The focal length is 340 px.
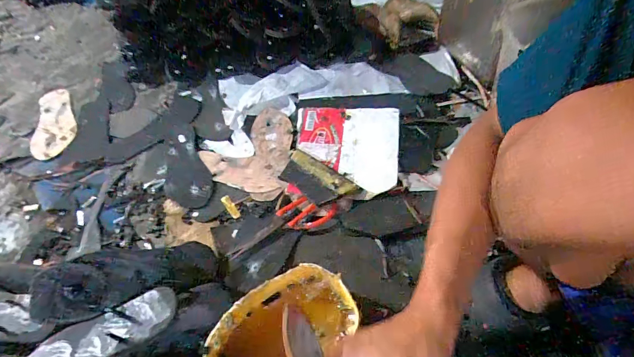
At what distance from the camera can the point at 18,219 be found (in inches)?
26.05

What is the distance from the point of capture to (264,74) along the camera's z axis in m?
0.894

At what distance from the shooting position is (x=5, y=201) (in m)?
0.684

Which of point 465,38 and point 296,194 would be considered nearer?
point 296,194

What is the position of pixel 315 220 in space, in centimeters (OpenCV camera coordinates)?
(-0.3, 7.4, 59.9)

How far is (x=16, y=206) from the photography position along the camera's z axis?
0.679m

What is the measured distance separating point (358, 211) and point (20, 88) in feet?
3.107

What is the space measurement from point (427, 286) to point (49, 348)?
472 mm

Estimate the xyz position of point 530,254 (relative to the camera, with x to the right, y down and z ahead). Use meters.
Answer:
(0.166, 0.059, 0.266)

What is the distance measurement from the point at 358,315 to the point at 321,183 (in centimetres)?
25.9

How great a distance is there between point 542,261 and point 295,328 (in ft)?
0.988

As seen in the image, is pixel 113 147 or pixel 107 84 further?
pixel 107 84

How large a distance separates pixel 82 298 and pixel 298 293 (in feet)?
0.963

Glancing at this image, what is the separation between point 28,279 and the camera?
1.714 ft

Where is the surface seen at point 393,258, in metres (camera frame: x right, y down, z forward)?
(0.123, 0.129, 0.552)

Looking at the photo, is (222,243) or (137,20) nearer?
(222,243)

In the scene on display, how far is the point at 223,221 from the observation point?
24.94 inches

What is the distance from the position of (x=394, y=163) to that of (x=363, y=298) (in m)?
0.269

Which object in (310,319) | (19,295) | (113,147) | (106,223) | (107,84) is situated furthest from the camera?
(107,84)

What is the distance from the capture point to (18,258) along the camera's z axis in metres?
0.606

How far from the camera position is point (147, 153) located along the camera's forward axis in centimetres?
73.5

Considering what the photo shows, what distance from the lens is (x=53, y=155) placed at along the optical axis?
0.756 metres

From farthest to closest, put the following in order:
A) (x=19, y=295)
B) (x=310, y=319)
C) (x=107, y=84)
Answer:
(x=107, y=84), (x=19, y=295), (x=310, y=319)
